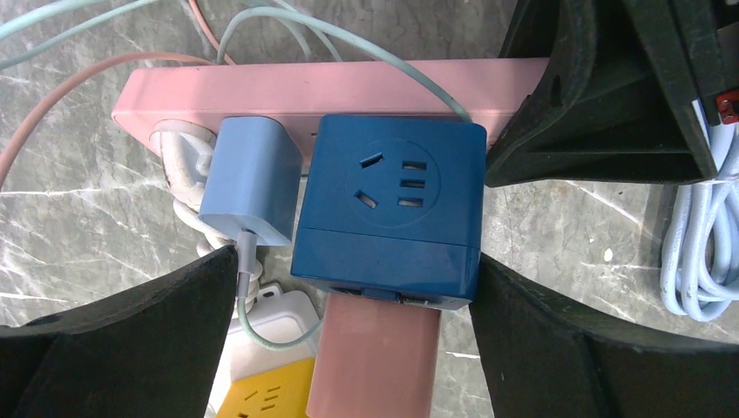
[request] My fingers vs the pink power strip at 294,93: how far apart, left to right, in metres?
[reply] That's 0.023 metres to the left.
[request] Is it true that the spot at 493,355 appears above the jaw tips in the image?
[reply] No.
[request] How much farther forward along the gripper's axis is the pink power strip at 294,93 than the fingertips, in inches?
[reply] Approximately 1.8 inches.
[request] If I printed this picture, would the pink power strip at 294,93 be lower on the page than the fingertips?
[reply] No.
